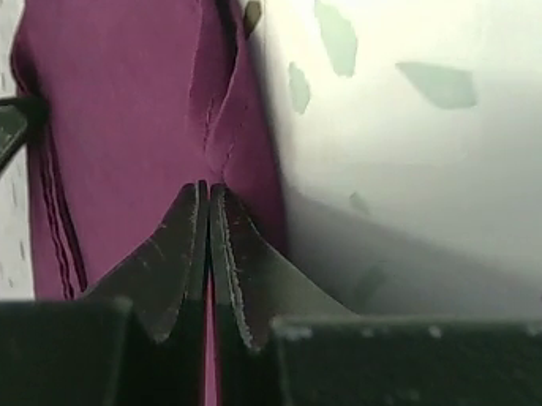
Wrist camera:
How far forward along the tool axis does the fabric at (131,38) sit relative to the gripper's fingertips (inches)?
2.4 inches.
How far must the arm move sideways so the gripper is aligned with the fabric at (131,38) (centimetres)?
Left: 2.5 centimetres.
